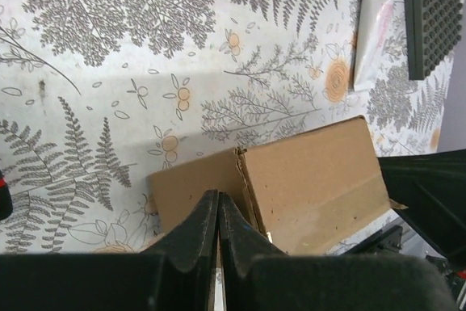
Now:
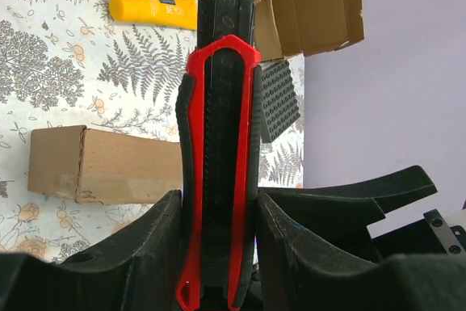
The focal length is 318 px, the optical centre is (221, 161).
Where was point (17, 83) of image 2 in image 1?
[130, 17]
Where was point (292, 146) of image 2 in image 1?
[438, 81]
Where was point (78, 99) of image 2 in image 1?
[208, 36]
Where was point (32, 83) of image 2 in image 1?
[150, 15]
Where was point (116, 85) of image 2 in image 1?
[254, 9]
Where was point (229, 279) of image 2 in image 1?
moved
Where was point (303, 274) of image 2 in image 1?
on the gripper
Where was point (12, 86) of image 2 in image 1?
[124, 22]
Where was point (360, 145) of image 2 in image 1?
out of view
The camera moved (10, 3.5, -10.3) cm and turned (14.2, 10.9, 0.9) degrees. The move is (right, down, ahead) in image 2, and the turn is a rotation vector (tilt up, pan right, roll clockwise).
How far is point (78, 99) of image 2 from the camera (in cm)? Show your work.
Match in image 1: (208, 36)
Lens distortion: small
With the camera's turn undone = (208, 36) rotated by (-14.2, -10.9, -0.9) degrees = (147, 119)
Shift in x = 147 - 78 = 69 px
Pixels from centre = 147 - 221 = -74 px
Depth = (focal length * move right - pixels from centre * move ahead) / shift = (318 * 10 - (-74) * (-10.3)) / 69 = (3180 - 762.2) / 69 = 2417.8 / 69 = 35.0 cm
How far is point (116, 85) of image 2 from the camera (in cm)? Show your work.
Match in image 1: (254, 9)
Lens distortion: small
With the camera's turn undone = (254, 9) rotated by (-14.2, -10.9, -0.9) degrees = (191, 97)
Shift in x = 191 - 116 = 75 px
Pixels from centre = 191 - 221 = -30 px
Depth = (focal length * move right - pixels from centre * move ahead) / shift = (318 * 10 - (-30) * (-10.3)) / 75 = (3180 - 309) / 75 = 2871 / 75 = 38.3 cm
